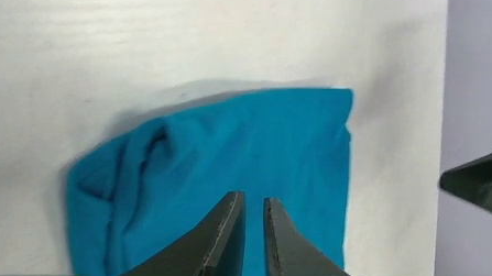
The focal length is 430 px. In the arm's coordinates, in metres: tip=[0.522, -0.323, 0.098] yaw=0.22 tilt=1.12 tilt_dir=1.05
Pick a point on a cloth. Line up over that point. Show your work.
Cloth: at (151, 183)
Where the gripper would land: (138, 178)
Offset right in the image: about 0.004 m
Offset up in the image: about -0.003 m
Image right, in the arm's axes = (cos(yaw), sin(yaw)) = (cos(0.22), sin(0.22)) = (0.976, 0.218)
Image up, in the arm's axes = (-sin(yaw), cos(yaw)) = (-0.218, 0.976)
Move = offset right * image right + offset up * image up = 0.004 * (0.976, 0.218) + (-0.003) * (-0.218, 0.976) = (0.005, -0.002) m
New position = tip + move = (0.522, -0.323) + (0.005, -0.002) = (0.527, -0.325) m
Distance to move = sqrt(0.005^2 + (-0.002)^2) = 0.005 m
Lined up to begin with (within 0.02 m)? 0.005 < 0.02, so yes
